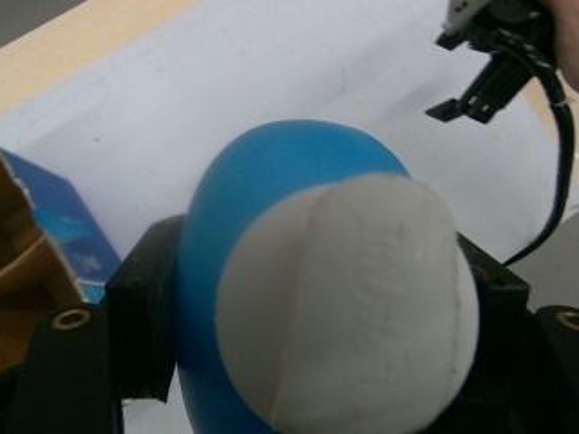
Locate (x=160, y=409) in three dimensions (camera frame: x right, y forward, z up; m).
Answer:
(-0.162, 0.475, -0.240)

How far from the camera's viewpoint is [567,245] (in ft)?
4.292

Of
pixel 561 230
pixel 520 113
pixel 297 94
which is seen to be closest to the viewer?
pixel 297 94

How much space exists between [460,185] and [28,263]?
1.669 feet

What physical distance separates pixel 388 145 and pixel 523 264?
39.49 inches

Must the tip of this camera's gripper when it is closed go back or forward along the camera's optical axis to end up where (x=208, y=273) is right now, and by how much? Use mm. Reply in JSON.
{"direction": "back", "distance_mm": 40}

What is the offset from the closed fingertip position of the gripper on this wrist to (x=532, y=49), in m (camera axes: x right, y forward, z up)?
(0.189, 0.207, 0.138)

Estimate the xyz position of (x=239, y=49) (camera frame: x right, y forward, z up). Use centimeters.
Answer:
(-6.6, 51.2, 22.0)

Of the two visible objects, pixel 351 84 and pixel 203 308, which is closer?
pixel 203 308

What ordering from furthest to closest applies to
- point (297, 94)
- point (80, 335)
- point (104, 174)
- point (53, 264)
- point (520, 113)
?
point (520, 113) > point (297, 94) > point (104, 174) > point (53, 264) > point (80, 335)

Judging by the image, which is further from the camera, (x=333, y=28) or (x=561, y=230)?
(x=561, y=230)

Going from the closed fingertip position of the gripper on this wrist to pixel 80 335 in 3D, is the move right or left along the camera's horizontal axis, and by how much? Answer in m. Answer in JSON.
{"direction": "left", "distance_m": 0.034}

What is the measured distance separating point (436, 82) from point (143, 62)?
0.389 meters

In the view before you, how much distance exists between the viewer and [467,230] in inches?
21.05

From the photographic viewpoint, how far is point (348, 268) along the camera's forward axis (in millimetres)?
55

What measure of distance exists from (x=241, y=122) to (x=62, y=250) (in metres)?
0.273

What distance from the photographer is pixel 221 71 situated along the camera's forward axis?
0.507 m

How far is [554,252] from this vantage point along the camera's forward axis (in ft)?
4.274

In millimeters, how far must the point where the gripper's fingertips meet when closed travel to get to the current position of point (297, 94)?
437

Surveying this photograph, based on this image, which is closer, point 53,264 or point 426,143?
point 53,264

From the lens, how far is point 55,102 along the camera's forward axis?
479 millimetres

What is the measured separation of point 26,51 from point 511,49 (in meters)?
0.557

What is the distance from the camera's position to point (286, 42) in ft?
1.708

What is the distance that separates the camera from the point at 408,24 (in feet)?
1.774

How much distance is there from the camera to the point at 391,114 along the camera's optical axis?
1.742 feet

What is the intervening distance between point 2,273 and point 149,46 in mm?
336

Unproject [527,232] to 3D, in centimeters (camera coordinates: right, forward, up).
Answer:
(31.4, 54.4, -2.1)
